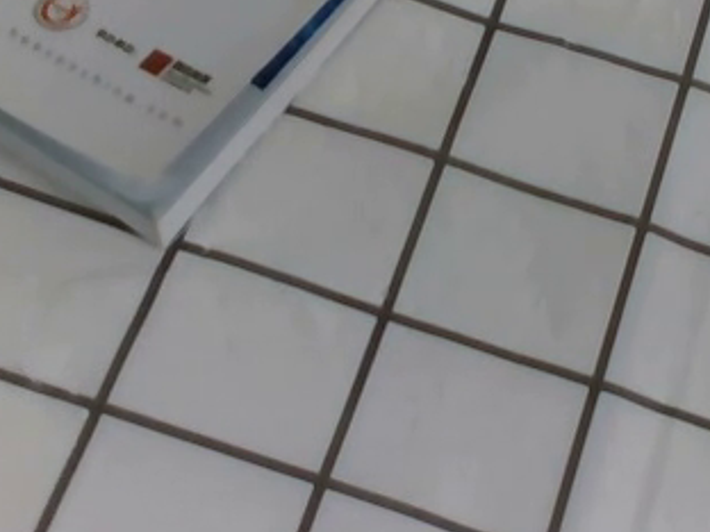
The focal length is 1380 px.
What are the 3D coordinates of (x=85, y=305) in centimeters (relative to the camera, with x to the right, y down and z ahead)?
(-5.5, 0.8, 28.9)

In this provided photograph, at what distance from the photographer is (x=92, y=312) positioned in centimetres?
28.8

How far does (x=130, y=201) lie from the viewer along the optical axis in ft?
0.943

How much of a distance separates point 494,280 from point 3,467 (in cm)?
10.6

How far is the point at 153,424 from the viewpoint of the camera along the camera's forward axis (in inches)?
11.06

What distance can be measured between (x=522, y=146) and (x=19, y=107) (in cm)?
10.8

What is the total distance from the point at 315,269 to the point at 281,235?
11 millimetres

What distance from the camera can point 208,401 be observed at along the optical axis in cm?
28.3

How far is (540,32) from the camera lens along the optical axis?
1.048 ft

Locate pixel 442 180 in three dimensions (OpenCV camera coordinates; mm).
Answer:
(19, -19, 304)

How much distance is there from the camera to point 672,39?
0.321 m

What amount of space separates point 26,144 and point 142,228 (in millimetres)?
29

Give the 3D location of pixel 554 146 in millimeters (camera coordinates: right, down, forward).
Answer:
(45, -27, 309)

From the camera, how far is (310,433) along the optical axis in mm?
282

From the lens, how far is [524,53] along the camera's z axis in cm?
31.7

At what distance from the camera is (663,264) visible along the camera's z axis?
0.300 m

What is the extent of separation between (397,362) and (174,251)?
5.2cm

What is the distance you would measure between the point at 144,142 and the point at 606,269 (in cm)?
10.2
